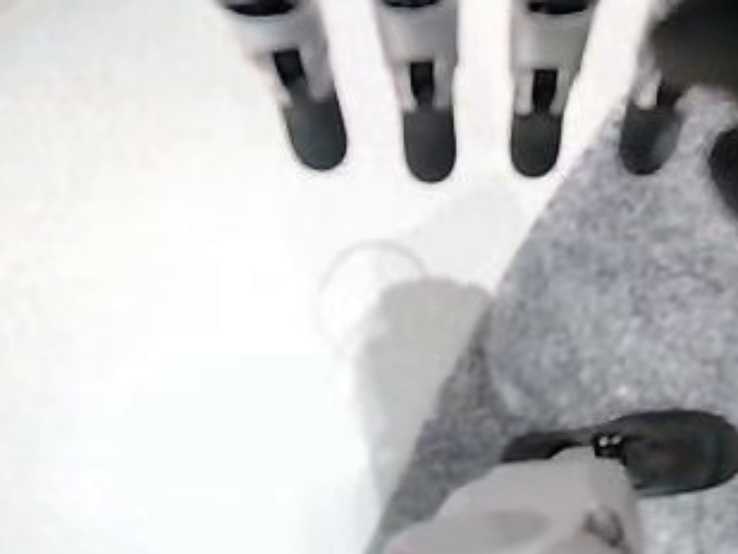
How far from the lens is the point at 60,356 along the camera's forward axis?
76.5 cm

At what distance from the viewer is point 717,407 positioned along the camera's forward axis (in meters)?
0.59

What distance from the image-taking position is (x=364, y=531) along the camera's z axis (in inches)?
26.02

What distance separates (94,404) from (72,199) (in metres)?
0.20

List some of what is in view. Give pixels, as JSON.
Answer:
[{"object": "pale floor", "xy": [113, 440]}]

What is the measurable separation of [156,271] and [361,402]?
235 mm

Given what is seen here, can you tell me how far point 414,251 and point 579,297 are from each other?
0.509ft

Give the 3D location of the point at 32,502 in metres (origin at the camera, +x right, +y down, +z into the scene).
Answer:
(-0.314, 0.216, 0.750)

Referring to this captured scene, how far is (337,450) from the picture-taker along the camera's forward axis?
26.69 inches

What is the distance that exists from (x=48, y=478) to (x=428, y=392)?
37.3 centimetres

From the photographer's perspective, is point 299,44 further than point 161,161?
No

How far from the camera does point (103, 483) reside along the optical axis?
28.89 inches

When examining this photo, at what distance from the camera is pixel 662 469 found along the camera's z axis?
56.2 centimetres

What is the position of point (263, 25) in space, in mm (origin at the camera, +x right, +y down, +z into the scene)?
(-15, -39, 123)

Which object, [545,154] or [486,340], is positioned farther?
[486,340]

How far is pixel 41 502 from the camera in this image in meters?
0.75

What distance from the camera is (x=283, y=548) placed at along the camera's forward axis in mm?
679

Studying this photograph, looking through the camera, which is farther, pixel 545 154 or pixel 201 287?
pixel 201 287
